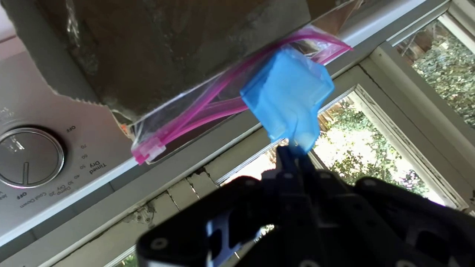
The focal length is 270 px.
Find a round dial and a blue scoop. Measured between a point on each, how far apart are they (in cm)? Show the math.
Round dial: at (32, 152), depth ≈ 30.1 cm
Blue scoop: at (286, 92), depth ≈ 16.0 cm
Offset in the image plane ≈ 26.1 cm
Depth offset = 30.1 - 16.0 = 14.1 cm
Distance = √(offset in the image plane² + depth offset²) = √(26.1² + 14.1²) = 29.7 cm
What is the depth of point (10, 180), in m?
0.297
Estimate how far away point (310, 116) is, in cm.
15.4
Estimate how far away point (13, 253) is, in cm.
50.5
